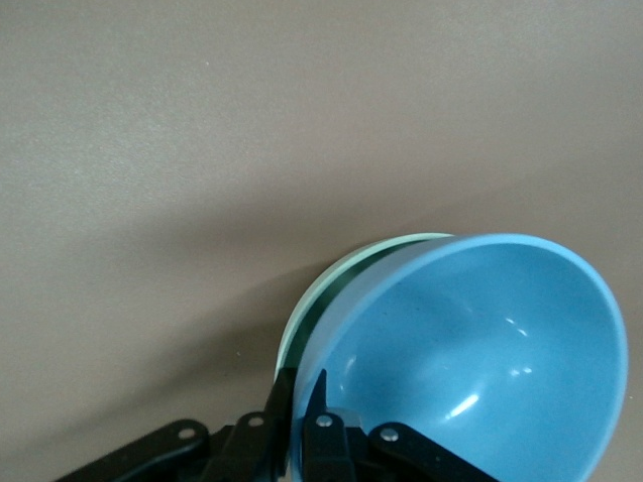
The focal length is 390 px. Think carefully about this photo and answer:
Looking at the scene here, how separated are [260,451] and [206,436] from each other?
20 millimetres

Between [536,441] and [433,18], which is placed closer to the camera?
[536,441]

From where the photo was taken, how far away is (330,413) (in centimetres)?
12.2

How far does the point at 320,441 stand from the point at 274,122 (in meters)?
0.147

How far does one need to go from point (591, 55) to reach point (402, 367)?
222 millimetres

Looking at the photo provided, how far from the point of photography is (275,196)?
0.660 feet

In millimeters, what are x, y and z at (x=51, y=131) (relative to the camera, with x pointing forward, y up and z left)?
(173, 48, 119)

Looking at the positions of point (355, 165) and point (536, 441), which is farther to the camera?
point (355, 165)

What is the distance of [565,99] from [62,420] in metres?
0.330

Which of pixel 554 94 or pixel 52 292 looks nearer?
pixel 52 292

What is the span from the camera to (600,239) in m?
0.259

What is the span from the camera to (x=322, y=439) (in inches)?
4.25

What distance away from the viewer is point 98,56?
0.568ft

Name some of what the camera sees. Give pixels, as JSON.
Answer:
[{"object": "green bowl", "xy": [333, 286]}]

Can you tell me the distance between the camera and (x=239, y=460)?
0.092m

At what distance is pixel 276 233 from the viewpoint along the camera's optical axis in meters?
0.204

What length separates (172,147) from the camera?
186 mm

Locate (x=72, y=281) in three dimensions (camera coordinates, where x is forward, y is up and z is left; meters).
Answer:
(0.183, -0.019, 0.117)
